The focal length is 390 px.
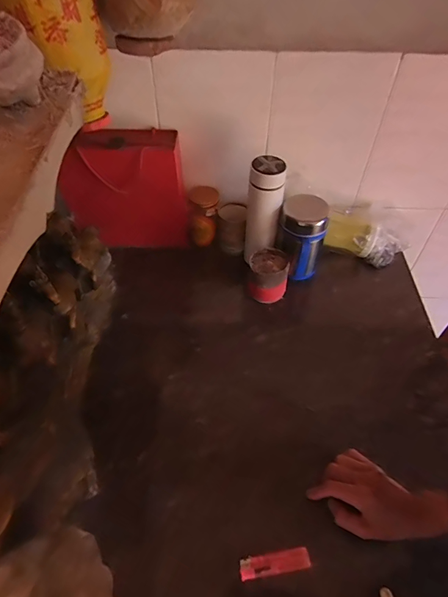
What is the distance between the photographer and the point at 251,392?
0.644 metres

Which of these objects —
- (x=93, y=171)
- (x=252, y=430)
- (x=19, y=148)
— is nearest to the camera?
(x=19, y=148)

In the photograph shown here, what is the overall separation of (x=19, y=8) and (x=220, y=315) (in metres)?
0.527

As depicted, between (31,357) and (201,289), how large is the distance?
427 mm

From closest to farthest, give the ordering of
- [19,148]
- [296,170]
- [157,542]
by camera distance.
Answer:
[19,148] → [157,542] → [296,170]

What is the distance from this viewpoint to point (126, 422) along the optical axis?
0.597 m

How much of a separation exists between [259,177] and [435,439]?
1.659 ft

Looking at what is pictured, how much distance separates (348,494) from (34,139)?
556mm

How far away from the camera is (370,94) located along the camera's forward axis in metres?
0.684

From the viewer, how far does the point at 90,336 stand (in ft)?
2.072

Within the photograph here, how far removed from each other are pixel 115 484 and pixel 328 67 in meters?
0.722

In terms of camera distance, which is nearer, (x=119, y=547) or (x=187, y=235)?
(x=119, y=547)

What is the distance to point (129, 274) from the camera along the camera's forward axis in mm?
802

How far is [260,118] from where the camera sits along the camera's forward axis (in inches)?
27.83

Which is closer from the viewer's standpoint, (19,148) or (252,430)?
(19,148)

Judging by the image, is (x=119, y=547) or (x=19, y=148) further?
(x=119, y=547)

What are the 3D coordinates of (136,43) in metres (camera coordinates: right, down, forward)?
(-0.116, -0.339, 0.516)

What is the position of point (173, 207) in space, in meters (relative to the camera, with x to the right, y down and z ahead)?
(-0.096, -0.174, 0.741)

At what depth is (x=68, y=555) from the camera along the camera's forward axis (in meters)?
0.477

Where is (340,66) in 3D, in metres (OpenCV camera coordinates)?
(0.189, -0.377, 0.630)

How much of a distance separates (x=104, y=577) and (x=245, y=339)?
0.402 meters

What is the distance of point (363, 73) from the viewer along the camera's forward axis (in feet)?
2.121

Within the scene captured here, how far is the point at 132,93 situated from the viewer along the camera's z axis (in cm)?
67.6
